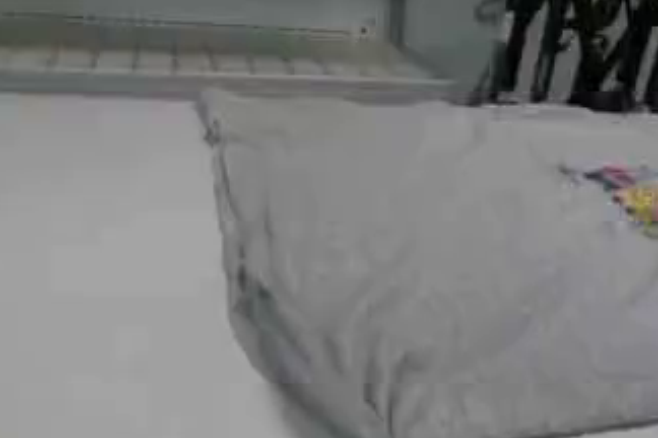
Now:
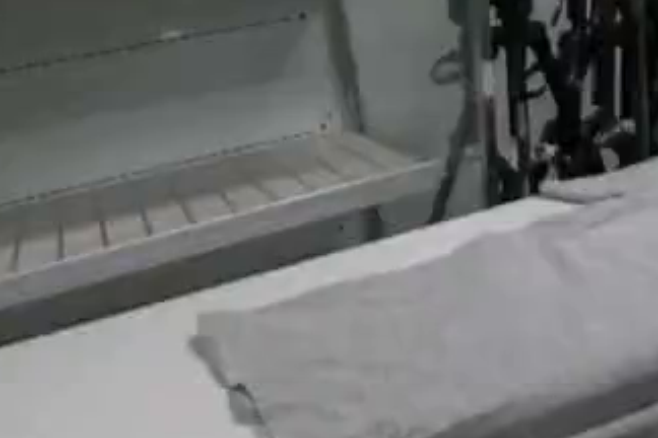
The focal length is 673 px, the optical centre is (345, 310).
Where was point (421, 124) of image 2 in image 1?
[457, 55]
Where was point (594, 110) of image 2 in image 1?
[616, 85]
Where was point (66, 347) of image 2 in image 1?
[67, 105]
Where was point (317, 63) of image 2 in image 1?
out of view
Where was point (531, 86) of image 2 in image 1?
[561, 39]
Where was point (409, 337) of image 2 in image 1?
[332, 160]
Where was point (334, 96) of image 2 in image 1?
[382, 3]
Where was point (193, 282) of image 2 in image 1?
hidden
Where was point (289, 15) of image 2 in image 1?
out of view
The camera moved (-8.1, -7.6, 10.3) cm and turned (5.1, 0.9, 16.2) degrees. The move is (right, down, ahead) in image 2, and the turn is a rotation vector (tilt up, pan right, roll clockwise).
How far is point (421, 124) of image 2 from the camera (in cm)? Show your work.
Same point in image 1: (457, 55)
Lens distortion: small
Corrected for the turn = (457, 55) rotated by (-5.1, -0.9, -16.2) degrees = (378, 102)
Disparity in x = 378 - 421 = -43 px
Pixels from centre = 378 - 345 = 33 px
Depth = (focal length * move right - pixels from centre * move ahead) / disparity = (673 * (-8.1) - 33 * 10.3) / (-43) = (-5451.3 - 339.9) / (-43) = -5791.2 / (-43) = 134.7 cm
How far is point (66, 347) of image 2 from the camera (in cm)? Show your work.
Same point in image 1: (67, 105)
Lens distortion: small
Corrected for the turn = (67, 105) rotated by (-5.1, -0.9, -16.2) degrees = (22, 252)
Disparity in y = 252 - 347 = -95 px
Pixels from centre = 252 - 310 = -58 px
Depth = (focal length * move down - pixels from centre * move ahead) / disparity = (673 * (-7.6) - (-58) * 10.3) / (-95) = (-5114.8 - (-597.4)) / (-95) = -4517.4 / (-95) = 47.6 cm
